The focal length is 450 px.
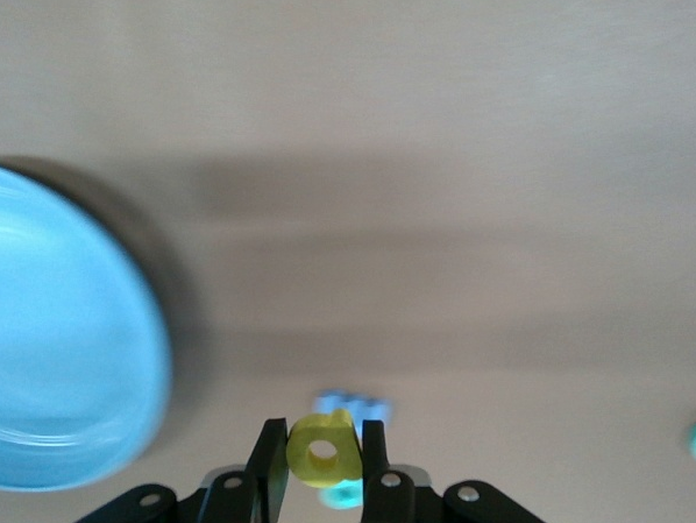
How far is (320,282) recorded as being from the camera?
0.797 feet

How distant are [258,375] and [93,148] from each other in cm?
15.0

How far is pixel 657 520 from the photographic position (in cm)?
27.4

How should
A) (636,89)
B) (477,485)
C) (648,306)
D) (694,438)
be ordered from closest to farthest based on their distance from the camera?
1. (477,485)
2. (636,89)
3. (648,306)
4. (694,438)

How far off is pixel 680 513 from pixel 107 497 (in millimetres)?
371

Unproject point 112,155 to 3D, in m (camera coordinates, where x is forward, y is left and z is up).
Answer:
(0.230, 0.119, 0.054)

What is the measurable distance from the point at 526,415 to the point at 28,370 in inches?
11.73

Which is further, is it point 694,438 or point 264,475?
point 694,438

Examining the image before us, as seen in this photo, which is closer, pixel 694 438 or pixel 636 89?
pixel 636 89

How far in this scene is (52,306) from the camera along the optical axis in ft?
0.834

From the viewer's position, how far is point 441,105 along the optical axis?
0.211m

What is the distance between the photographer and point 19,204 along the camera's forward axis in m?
0.235

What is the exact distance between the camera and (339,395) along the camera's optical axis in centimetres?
26.3

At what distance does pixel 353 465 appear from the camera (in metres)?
0.139

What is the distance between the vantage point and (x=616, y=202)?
21.8 centimetres

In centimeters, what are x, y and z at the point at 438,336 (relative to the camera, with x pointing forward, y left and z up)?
(24.7, -5.0, -4.1)

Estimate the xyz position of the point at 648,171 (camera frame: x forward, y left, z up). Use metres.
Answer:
(0.213, -0.144, 0.043)

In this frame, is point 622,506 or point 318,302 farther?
point 622,506

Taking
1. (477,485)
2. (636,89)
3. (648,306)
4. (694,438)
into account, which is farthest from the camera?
(694,438)

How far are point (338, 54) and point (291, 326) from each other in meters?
0.141

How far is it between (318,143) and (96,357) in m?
0.179

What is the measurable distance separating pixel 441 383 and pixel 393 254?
82 millimetres

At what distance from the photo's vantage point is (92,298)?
25.0 centimetres
